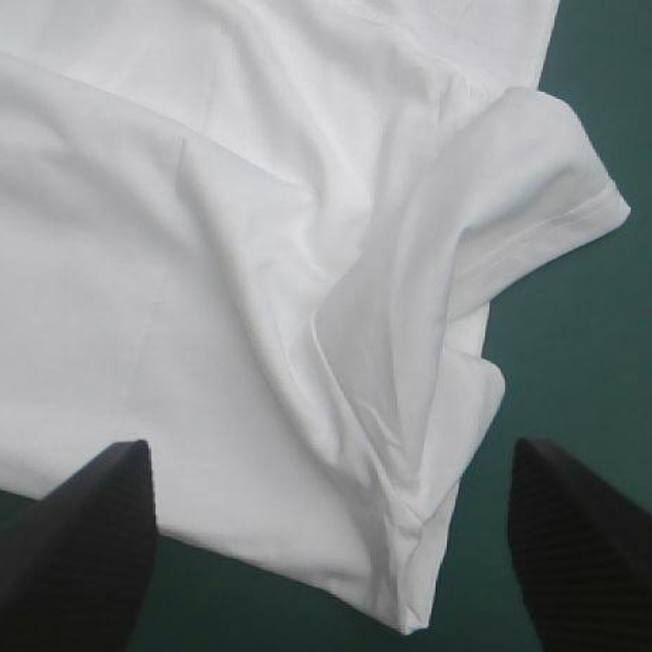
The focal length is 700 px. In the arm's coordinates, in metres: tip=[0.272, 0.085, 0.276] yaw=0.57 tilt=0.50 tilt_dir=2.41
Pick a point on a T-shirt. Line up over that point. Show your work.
T-shirt: pixel (222, 232)
Where the gripper would land: (375, 436)
Offset right in the picture ≈ -0.070 m
Offset up in the picture ≈ 0.086 m
Picture right, in the arm's axes = (cos(yaw), sin(yaw)) = (cos(0.57), sin(0.57)) = (0.842, 0.540)
Picture up, in the arm's axes = (-sin(yaw), cos(yaw)) = (-0.540, 0.842)
Move = offset right × picture right + offset up × picture up = -0.070 × (0.842, 0.540) + 0.086 × (-0.540, 0.842) = (-0.105, 0.035) m
New position = tip + move = (0.272, 0.085) + (-0.105, 0.035) = (0.167, 0.120) m
Length of the move = √((-0.105)² + 0.035²) = 0.111 m
Lined up already (within 0.02 m)? 0.111 ≥ 0.02, so no
